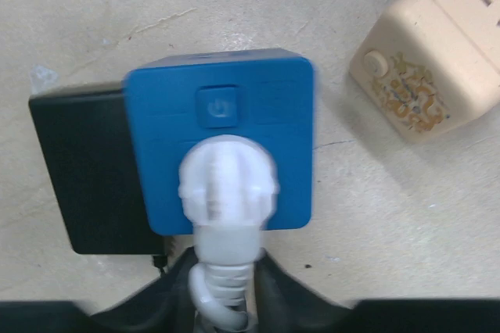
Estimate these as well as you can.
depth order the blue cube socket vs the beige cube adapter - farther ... the beige cube adapter
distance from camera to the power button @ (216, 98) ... 4 in
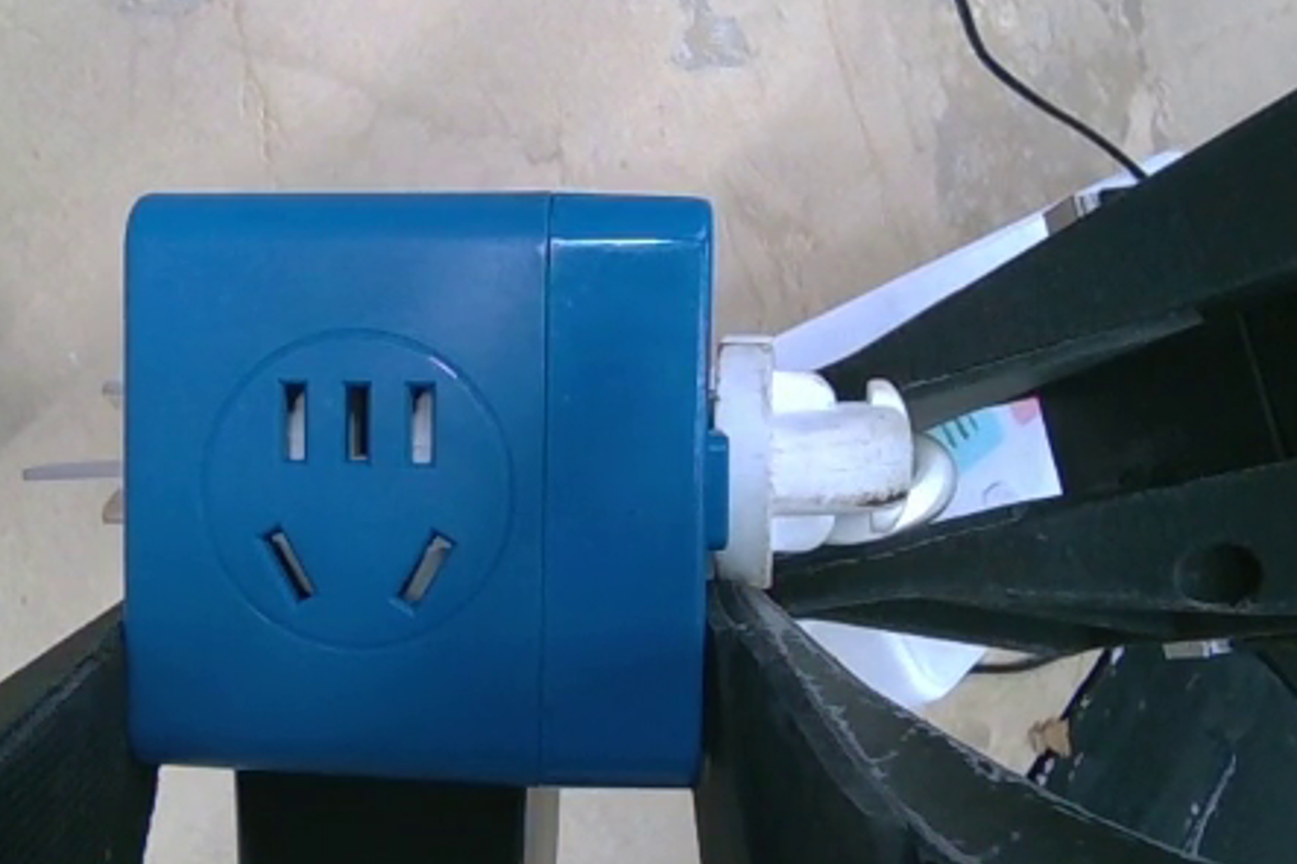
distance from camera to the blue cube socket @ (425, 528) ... 5 in
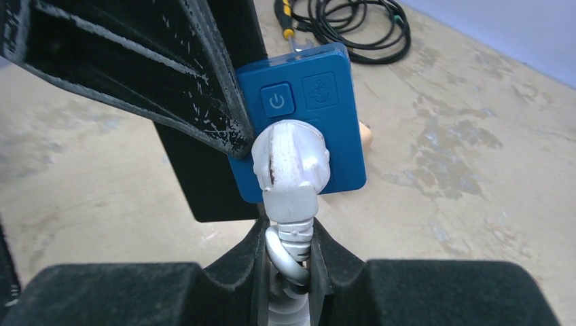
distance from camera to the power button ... 5 in
